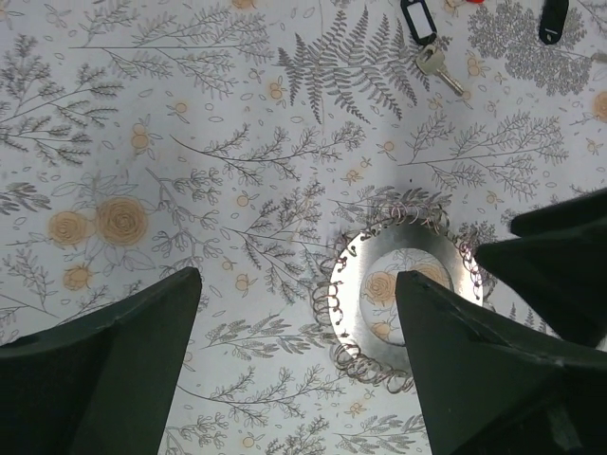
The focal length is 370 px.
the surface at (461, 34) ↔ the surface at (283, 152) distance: 20 cm
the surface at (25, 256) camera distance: 28 cm
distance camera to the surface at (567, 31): 35 cm
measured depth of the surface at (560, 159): 35 cm
